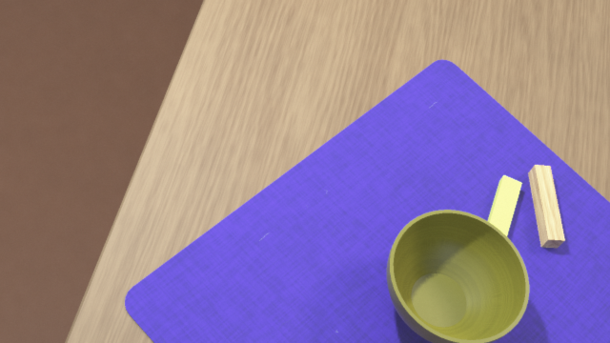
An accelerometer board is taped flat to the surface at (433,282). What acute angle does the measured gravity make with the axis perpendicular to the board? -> 0°
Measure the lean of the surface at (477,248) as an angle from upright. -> 29°
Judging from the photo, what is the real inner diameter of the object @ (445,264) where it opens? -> 4 inches
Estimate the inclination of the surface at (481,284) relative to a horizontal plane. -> 45°
